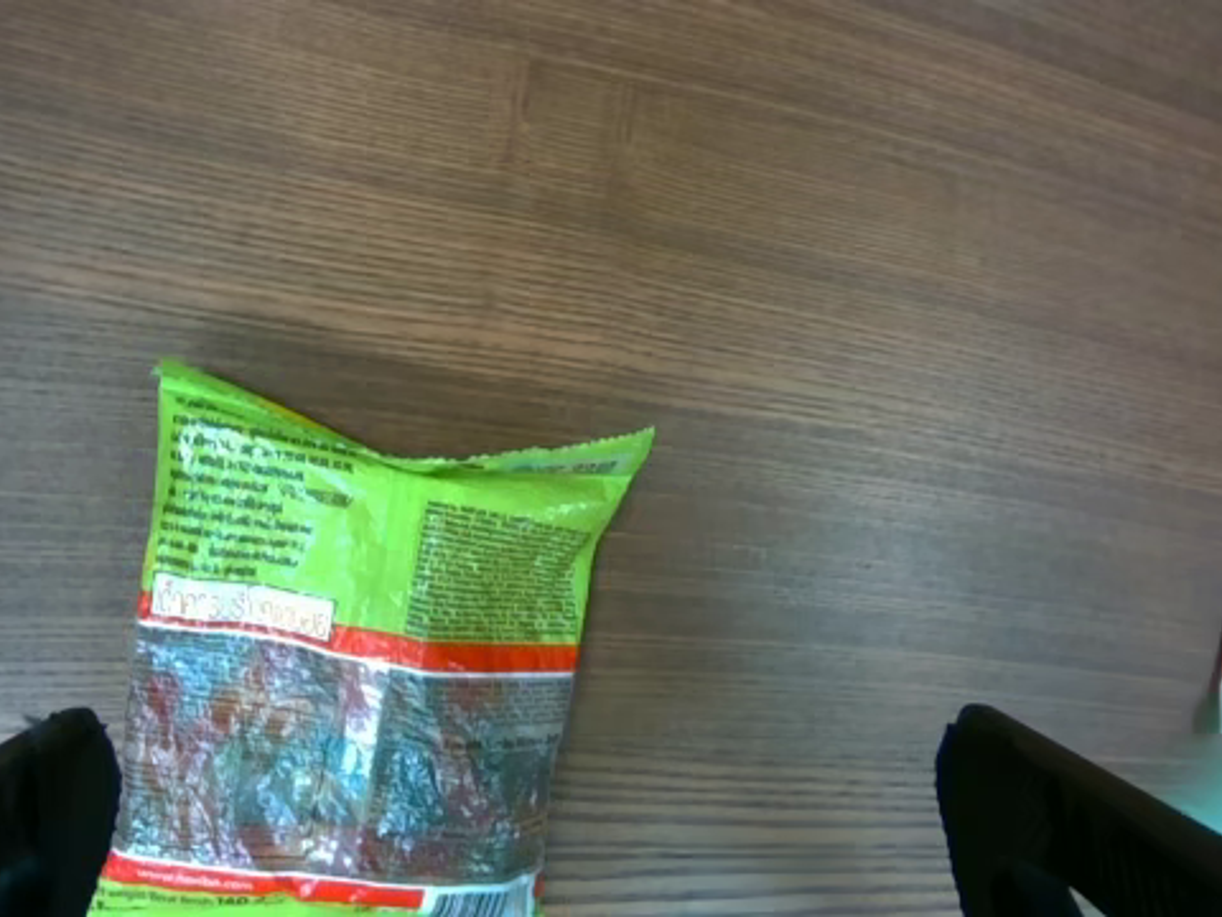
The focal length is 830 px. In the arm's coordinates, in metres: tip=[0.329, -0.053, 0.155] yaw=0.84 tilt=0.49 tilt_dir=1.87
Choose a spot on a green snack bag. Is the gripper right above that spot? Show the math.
Green snack bag: pixel (362, 589)
Where the gripper would land: (395, 563)
Error right in the image ≈ -0.009 m
Error up in the image ≈ -0.007 m
Image right, in the arm's axes = (cos(yaw), sin(yaw)) = (cos(0.84), sin(0.84)) = (0.667, 0.745)
Image up, in the arm's axes = (-sin(yaw), cos(yaw)) = (-0.745, 0.667)
Move = error right × image right + error up × image up = -0.009 × (0.667, 0.745) + (-0.007) × (-0.745, 0.667) = (-0.001, -0.011) m
New position = tip + move = (0.329, -0.053) + (-0.001, -0.011) = (0.328, -0.064) m
Length of the move = √((-0.001)² + (-0.011)²) = 0.011 m
Lined up (within 0.02 m)? 0.011 < 0.02, so yes
